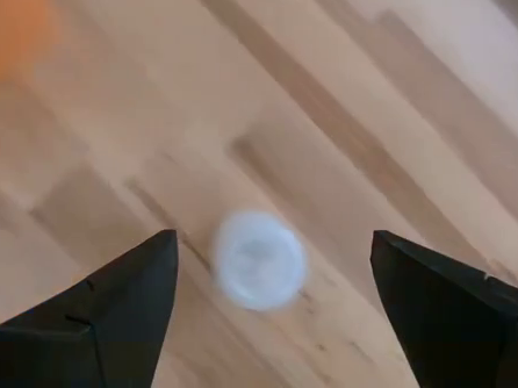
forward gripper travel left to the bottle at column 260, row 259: 1.5 centimeters
